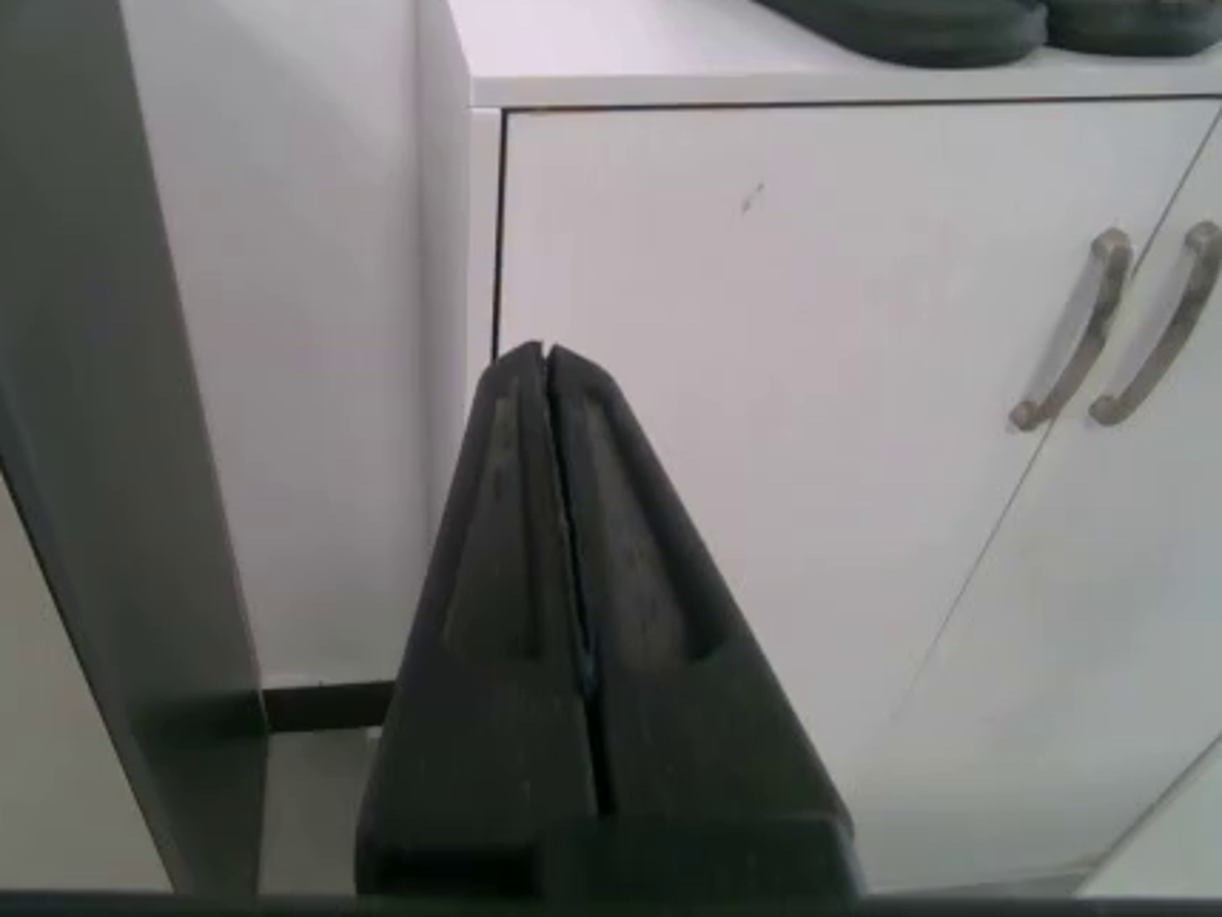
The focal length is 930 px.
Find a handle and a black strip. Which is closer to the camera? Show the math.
Handle: pixel (1209, 243), depth ≈ 36.8 cm
Black strip: pixel (311, 707), depth ≈ 92.8 cm
Comparison: 36.8 < 92.8
Closer: handle
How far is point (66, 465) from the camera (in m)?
0.432
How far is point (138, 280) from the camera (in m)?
0.556
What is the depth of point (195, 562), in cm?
67.3
